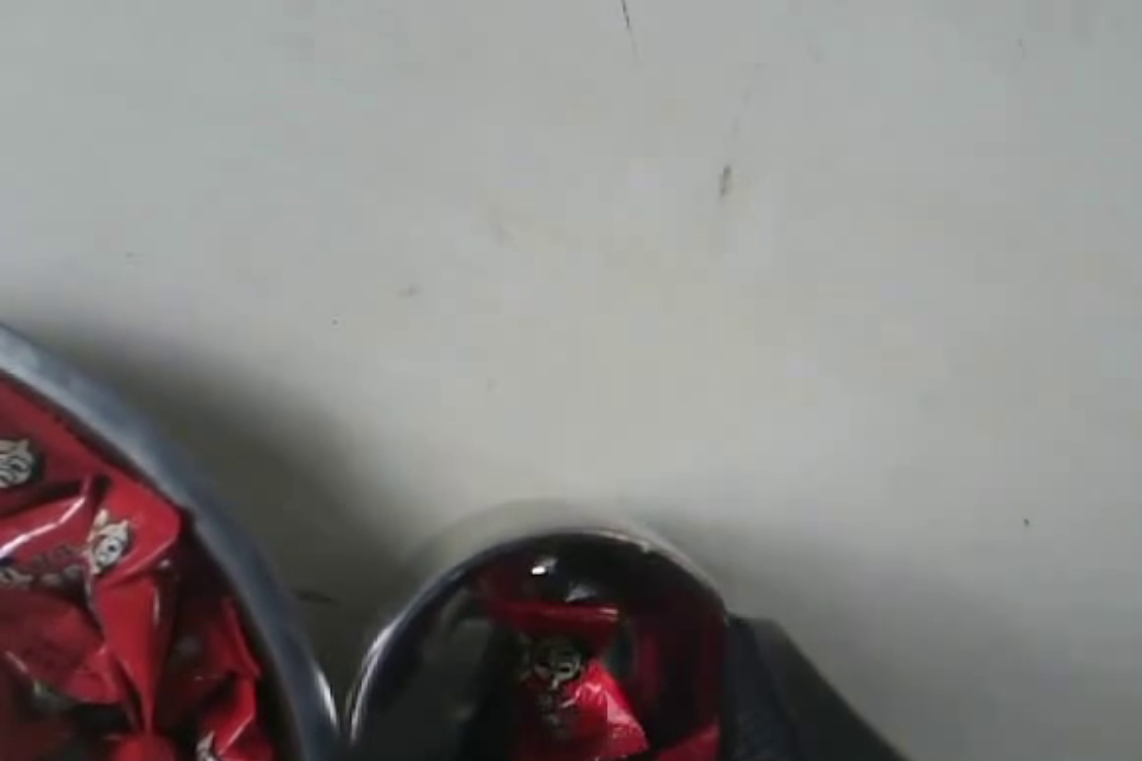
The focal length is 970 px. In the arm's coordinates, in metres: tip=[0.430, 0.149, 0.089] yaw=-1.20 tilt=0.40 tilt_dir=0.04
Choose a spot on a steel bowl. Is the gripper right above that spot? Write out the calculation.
Steel bowl: at (295, 689)
Going straight down, the gripper lands at: (564, 595)
Gap right in the image ≈ -0.051 m
Gap up in the image ≈ -0.017 m
Image right, in the arm's axes = (cos(yaw), sin(yaw)) = (cos(-1.20), sin(-1.20)) = (0.362, -0.932)
Image up, in the arm's axes = (-sin(yaw), cos(yaw)) = (0.932, 0.362)
Move = gap right · image right + gap up · image up = -0.051 · (0.362, -0.932) + (-0.017) · (0.932, 0.362) = (-0.034, 0.041) m
New position = tip + move = (0.430, 0.149) + (-0.034, 0.041) = (0.396, 0.190) m
Distance to move = √((-0.034)² + 0.041²) = 0.053 m
Lined up (within 0.02 m)? 0.053 ≥ 0.02, so no
